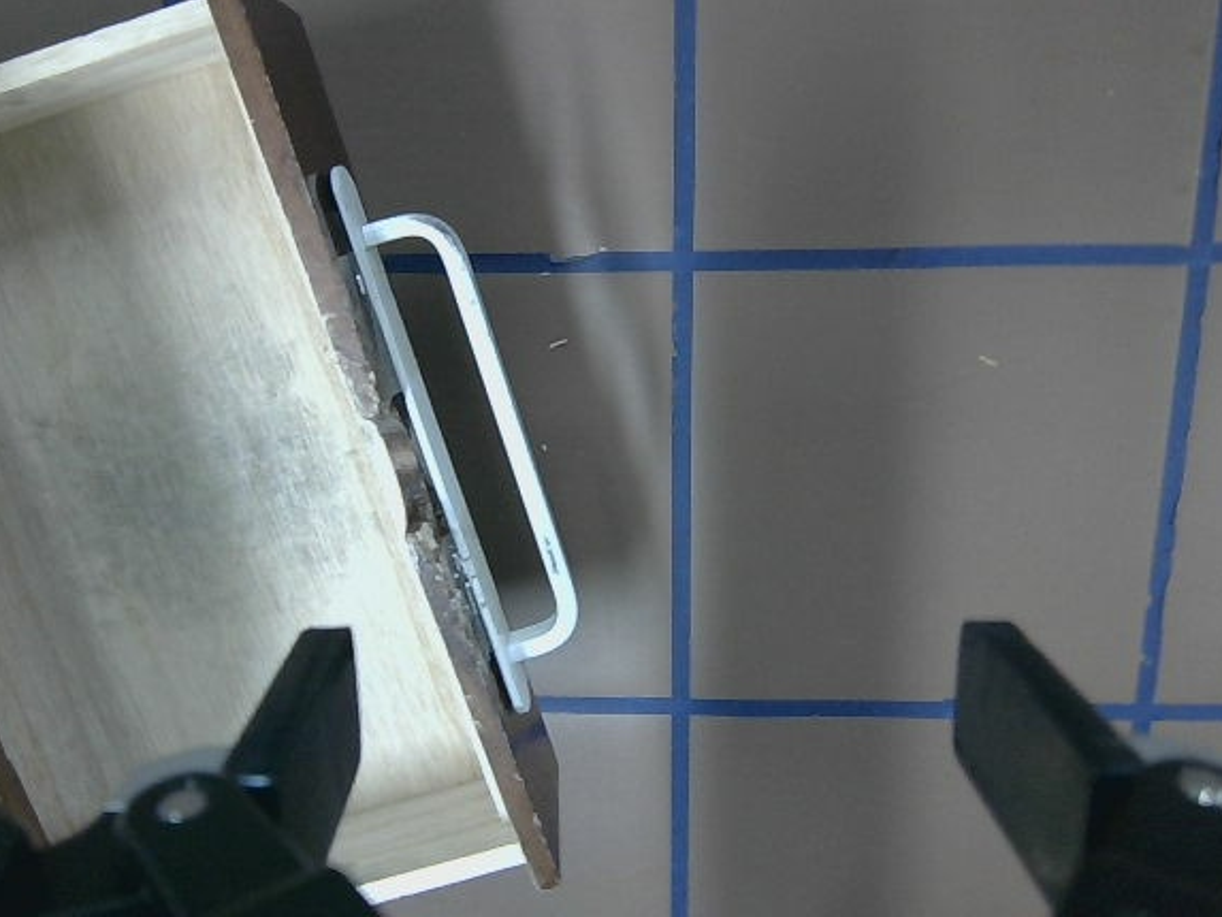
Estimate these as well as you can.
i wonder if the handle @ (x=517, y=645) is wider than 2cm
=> Yes.
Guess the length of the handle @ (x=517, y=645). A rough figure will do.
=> About 16cm.
